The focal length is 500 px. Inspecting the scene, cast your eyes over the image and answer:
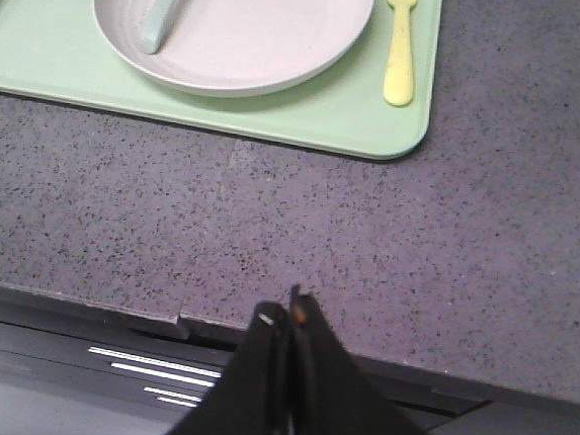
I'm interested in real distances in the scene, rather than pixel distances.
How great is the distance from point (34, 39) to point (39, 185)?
14.2cm

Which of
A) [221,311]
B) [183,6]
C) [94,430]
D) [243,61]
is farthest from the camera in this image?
[94,430]

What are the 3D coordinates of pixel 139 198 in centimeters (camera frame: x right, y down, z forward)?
(-10.2, -1.3, 33.5)

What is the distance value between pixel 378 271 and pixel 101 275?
0.564ft

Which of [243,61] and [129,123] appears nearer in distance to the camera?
[129,123]

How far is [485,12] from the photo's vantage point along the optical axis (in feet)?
1.384

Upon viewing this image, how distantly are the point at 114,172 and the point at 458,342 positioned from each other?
0.811 ft

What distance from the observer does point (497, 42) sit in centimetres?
40.5

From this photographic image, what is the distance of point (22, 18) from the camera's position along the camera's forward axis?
0.411 m

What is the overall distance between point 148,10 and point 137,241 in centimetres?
21.6

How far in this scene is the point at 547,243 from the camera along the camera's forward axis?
322 mm

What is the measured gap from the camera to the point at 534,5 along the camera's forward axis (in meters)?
0.427

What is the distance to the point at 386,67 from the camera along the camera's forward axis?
0.391 m

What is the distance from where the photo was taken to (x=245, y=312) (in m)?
0.300

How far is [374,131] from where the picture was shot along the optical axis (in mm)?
359

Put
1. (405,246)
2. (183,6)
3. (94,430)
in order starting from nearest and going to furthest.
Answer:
(405,246) < (183,6) < (94,430)

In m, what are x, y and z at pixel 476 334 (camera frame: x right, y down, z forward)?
(0.107, 0.067, 0.295)

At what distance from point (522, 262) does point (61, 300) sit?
0.286m

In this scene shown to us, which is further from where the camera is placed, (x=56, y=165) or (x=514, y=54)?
(x=514, y=54)

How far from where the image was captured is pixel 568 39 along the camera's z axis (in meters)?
0.407

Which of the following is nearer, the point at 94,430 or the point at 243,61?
the point at 243,61

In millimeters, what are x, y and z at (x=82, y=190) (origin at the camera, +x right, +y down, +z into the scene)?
(-142, -18, 338)

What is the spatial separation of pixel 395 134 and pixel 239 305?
0.540 ft
